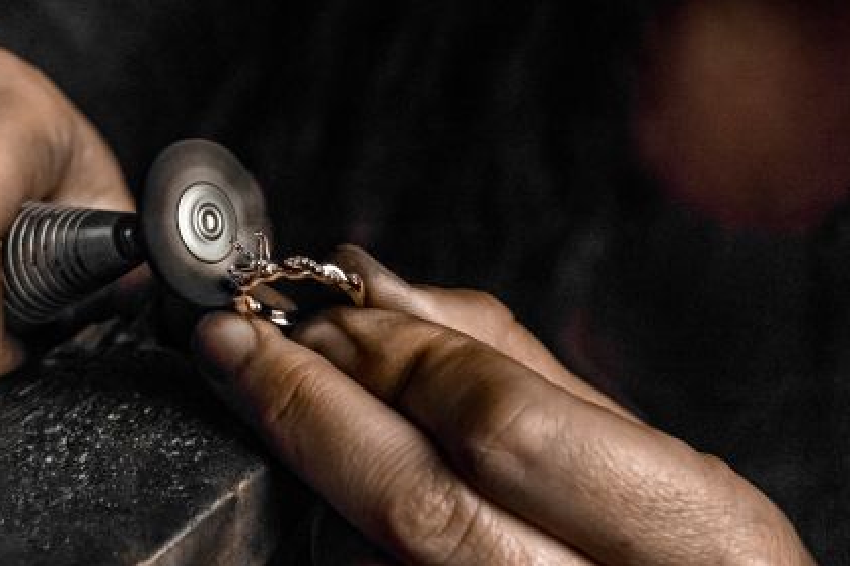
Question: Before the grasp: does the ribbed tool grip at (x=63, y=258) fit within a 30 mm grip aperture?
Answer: yes

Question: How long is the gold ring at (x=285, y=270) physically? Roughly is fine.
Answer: ~20 mm

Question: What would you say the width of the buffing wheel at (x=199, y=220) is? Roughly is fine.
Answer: ~25 mm

